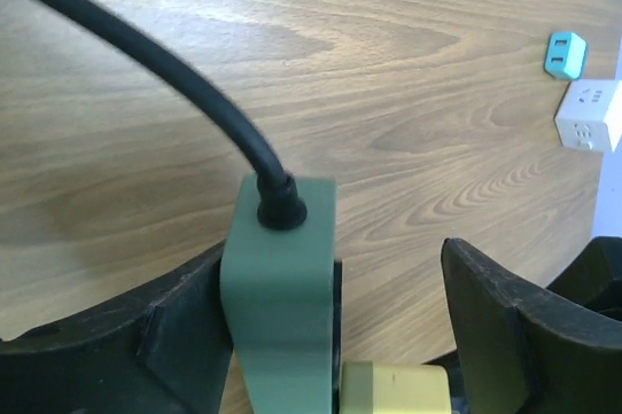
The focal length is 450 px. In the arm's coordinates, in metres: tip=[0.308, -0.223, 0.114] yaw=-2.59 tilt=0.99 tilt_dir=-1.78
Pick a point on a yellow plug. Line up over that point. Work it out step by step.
Yellow plug: at (395, 406)
Going straight down, the gripper lands at: (200, 197)
Error right in the picture ≈ 0.021 m
Error up in the picture ≈ -0.071 m
Picture right, in the arm's axes = (cos(yaw), sin(yaw)) = (cos(-2.59), sin(-2.59)) = (-0.852, -0.524)
Picture up, in the arm's axes = (-sin(yaw), cos(yaw)) = (0.524, -0.852)
Move = error right × picture right + error up × picture up = 0.021 × (-0.852, -0.524) + (-0.071) × (0.524, -0.852) = (-0.055, 0.049) m
New position = tip + move = (0.308, -0.223) + (-0.055, 0.049) = (0.253, -0.174) m
Length of the move = √((-0.055)² + 0.049²) = 0.074 m
Lined up before moving (within 0.02 m)? 0.074 ≥ 0.02, so no
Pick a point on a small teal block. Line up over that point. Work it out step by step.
Small teal block: at (564, 53)
Going straight down, the gripper lands at: (200, 197)
Error right in the picture ≈ 0.388 m
Error up in the picture ≈ 0.085 m
Picture right, in the arm's axes = (cos(yaw), sin(yaw)) = (cos(-2.59), sin(-2.59)) = (-0.852, -0.524)
Picture up, in the arm's axes = (-sin(yaw), cos(yaw)) = (0.524, -0.852)
Move = error right × picture right + error up × picture up = 0.388 × (-0.852, -0.524) + 0.085 × (0.524, -0.852) = (-0.286, -0.276) m
New position = tip + move = (0.308, -0.223) + (-0.286, -0.276) = (0.022, -0.499) m
Length of the move = √((-0.286)² + (-0.276)²) = 0.397 m
Lined up before moving (within 0.02 m)? 0.397 ≥ 0.02, so no
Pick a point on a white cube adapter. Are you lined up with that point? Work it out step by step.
White cube adapter: at (592, 114)
Going straight down, the gripper lands at: (200, 197)
Error right in the picture ≈ 0.437 m
Error up in the picture ≈ 0.022 m
Picture right, in the arm's axes = (cos(yaw), sin(yaw)) = (cos(-2.59), sin(-2.59)) = (-0.852, -0.524)
Picture up, in the arm's axes = (-sin(yaw), cos(yaw)) = (0.524, -0.852)
Move = error right × picture right + error up × picture up = 0.437 × (-0.852, -0.524) + 0.022 × (0.524, -0.852) = (-0.361, -0.248) m
New position = tip + move = (0.308, -0.223) + (-0.361, -0.248) = (-0.053, -0.471) m
Length of the move = √((-0.361)² + (-0.248)²) = 0.438 m
Lined up (within 0.02 m)? 0.438 ≥ 0.02, so no
